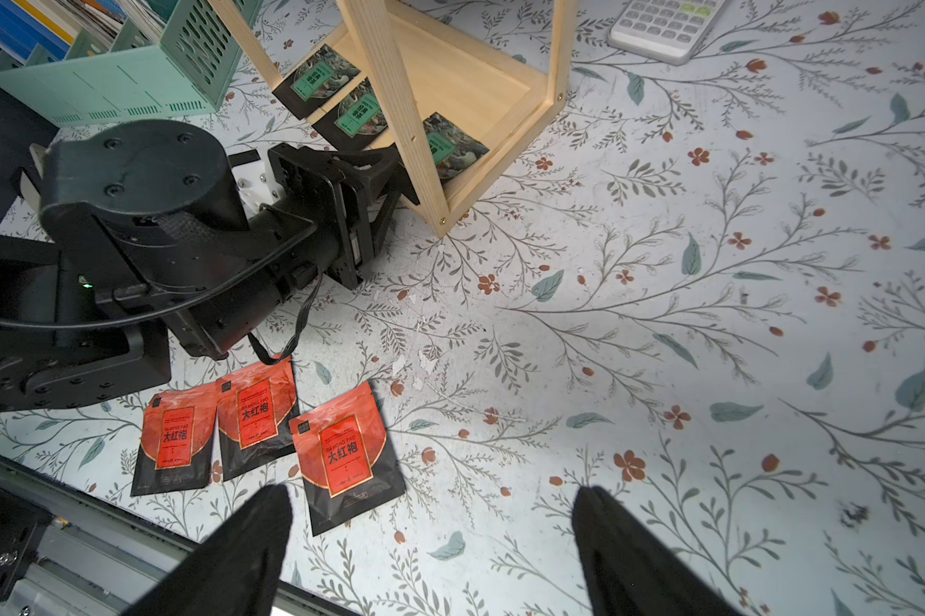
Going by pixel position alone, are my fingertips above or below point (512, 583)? The fingertips appear above point (512, 583) in the picture.
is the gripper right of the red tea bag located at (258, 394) yes
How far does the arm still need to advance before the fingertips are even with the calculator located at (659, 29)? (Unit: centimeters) 35.8 cm ahead.
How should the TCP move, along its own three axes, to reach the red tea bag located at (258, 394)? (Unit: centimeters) Move the gripper 16.6 cm to the left, 12.6 cm down and 19.1 cm forward.
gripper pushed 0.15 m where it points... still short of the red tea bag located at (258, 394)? yes
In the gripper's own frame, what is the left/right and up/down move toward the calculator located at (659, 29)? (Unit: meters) To line the gripper up with the calculator located at (659, 29) in its own frame, it should move 0.217 m to the right and 0.161 m up.
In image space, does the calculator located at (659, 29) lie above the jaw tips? Yes.
